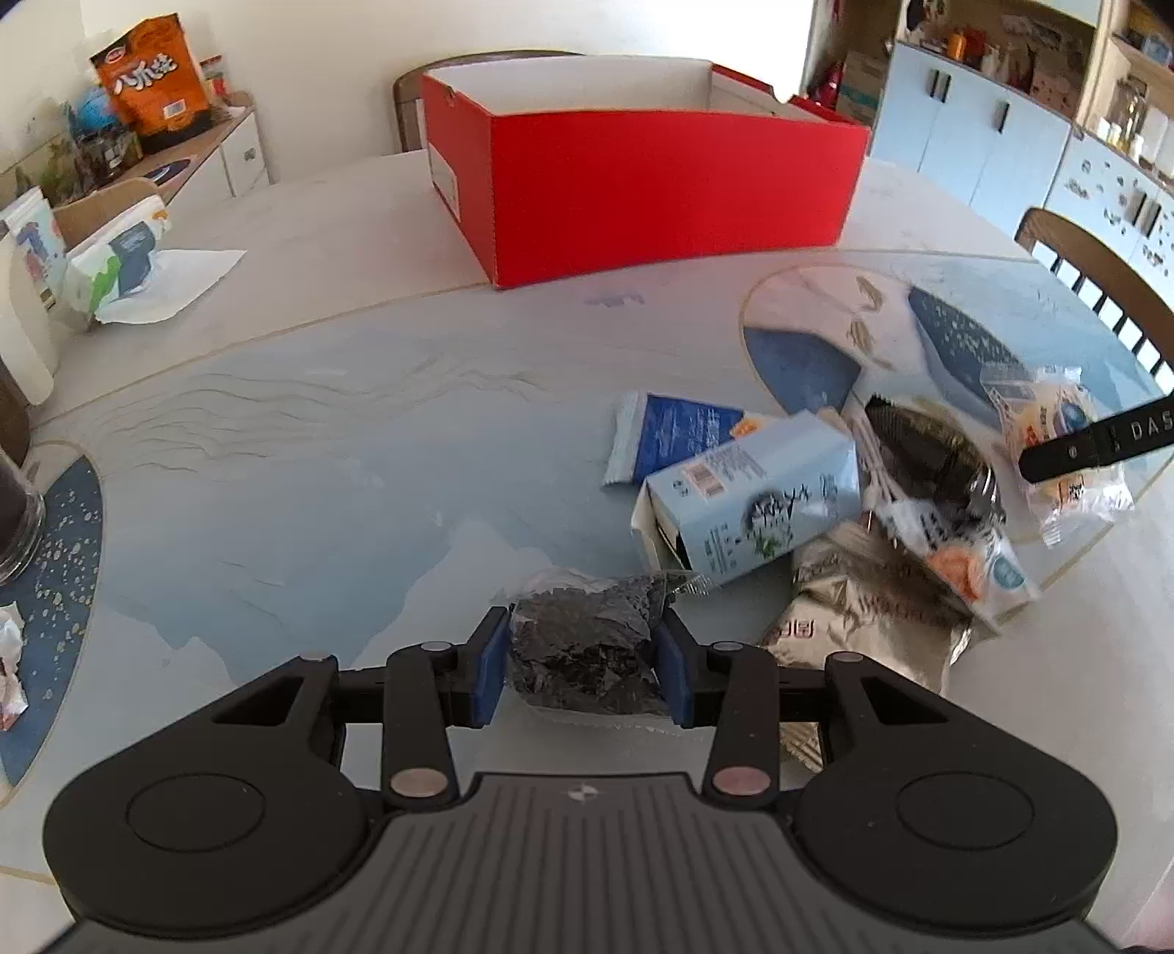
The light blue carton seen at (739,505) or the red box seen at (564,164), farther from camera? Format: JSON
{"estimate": "red box"}

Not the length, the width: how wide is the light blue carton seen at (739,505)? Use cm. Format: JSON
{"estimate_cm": 4.4}

